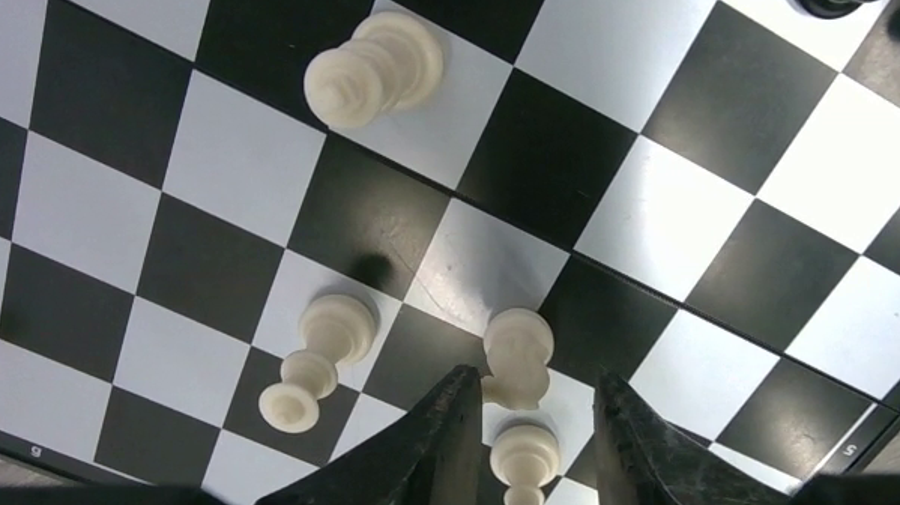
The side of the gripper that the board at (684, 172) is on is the right.
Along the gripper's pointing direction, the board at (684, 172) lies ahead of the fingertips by 3.6 cm.
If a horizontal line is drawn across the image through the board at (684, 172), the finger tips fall below it.
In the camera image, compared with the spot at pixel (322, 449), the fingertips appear higher.
